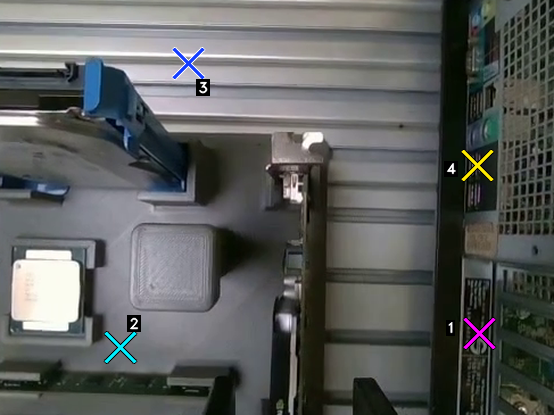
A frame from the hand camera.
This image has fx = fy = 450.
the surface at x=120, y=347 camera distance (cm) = 27.4
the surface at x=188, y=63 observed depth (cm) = 29.6
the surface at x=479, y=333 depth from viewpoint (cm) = 26.8
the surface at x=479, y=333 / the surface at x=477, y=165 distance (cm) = 10.0
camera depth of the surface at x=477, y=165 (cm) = 26.3
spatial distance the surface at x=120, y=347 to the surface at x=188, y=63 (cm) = 18.9
